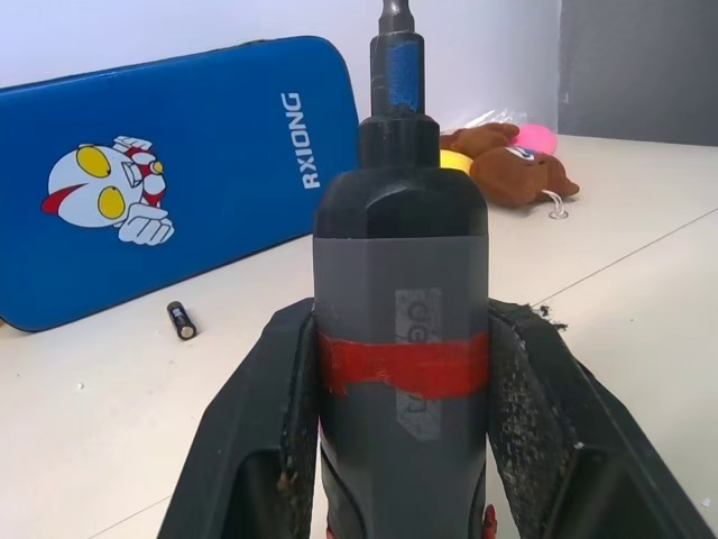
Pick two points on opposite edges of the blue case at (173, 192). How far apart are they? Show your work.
True span ≈ 18.1 cm
Edges: (149, 64), (190, 276)
Span in pixels = √((190 − 149)² + (276 − 64)²) = 216 px
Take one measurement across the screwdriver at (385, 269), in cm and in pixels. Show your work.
True span ≈ 3.2 cm
Edges: (314, 269), (487, 269)
Span in pixels = 487 − 314 = 173 px
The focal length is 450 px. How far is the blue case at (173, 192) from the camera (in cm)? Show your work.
Depth = focal length × true span / span in pixels = 450 × 18.1 / 216 = 37.7 cm
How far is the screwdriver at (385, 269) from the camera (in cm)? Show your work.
Depth = focal length × true span / span in pixels = 450 × 3.2 / 173 = 8.3 cm
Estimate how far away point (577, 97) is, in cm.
73.1
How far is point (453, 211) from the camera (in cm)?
7.8
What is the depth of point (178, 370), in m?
0.291
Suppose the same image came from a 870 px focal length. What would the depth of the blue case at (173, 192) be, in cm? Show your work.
Depth = focal length × true span / span in pixels = 870 × 18.1 / 216 = 72.9 cm
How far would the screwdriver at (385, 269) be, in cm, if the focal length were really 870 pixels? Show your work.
Depth = focal length × true span / span in pixels = 870 × 3.2 / 173 = 16.1 cm
